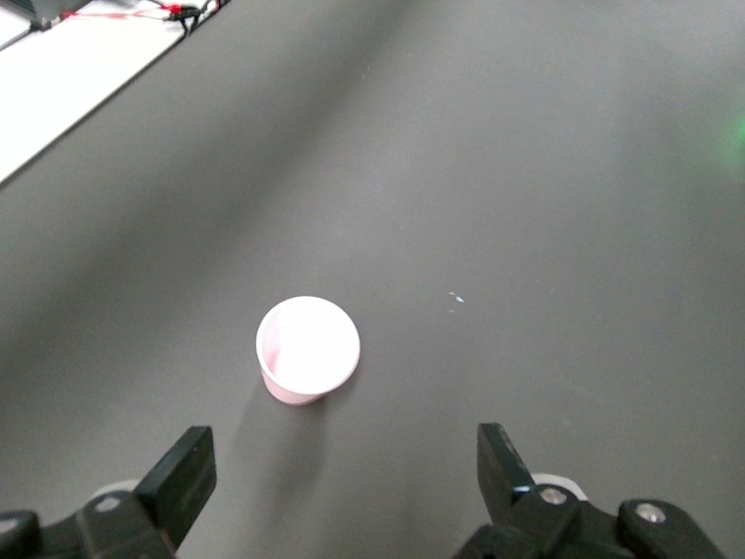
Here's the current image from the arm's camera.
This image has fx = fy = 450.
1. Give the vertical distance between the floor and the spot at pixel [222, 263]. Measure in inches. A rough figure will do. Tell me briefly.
It's 0 inches up.
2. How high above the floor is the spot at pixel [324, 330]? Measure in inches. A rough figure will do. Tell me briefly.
It's 2 inches up.
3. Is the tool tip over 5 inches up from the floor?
Yep.
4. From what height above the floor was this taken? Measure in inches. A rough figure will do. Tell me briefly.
It's 16 inches up.
